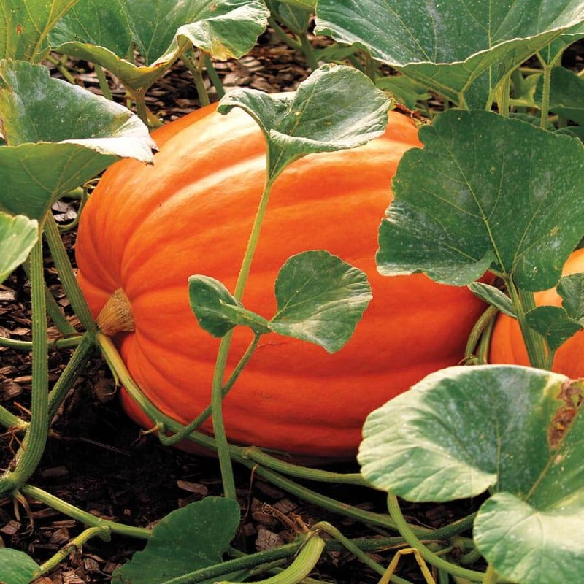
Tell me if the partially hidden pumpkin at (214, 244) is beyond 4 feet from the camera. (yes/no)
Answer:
Yes.
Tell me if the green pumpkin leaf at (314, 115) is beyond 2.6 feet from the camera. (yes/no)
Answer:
Yes.
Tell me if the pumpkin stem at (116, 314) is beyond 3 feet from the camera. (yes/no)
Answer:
Yes.
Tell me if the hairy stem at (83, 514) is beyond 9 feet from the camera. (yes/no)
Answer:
No.
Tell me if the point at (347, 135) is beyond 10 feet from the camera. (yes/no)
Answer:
No.
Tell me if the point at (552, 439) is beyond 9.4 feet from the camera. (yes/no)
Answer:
No.
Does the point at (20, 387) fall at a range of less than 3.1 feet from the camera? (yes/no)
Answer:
No.
